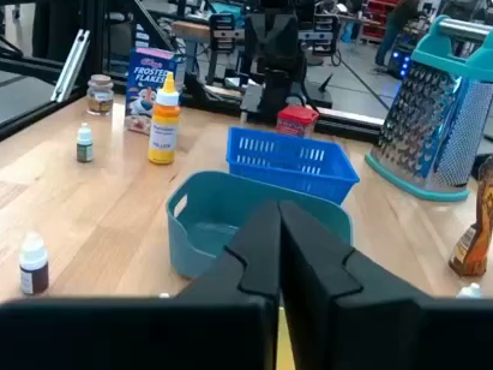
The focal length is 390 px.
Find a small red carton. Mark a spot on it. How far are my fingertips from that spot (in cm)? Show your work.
Where the fingertips would meet: at (281, 218), depth ~ 10.9 cm
Small red carton: at (298, 119), depth ~ 53.5 cm
Ahead = object depth - fingertip depth = 53.5 - 10.9 = 42.6 cm
Right of the fingertips ~ 6.5 cm
Down from the fingertips ~ -6.3 cm
Distance = sqrt(ahead**2 + right**2 + down**2) = sqrt(42.6**2 + 6.5**2 + (-6.3)**2) = 43.6 cm
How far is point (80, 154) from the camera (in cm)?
48.0
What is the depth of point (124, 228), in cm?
37.9
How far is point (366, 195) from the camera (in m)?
0.540
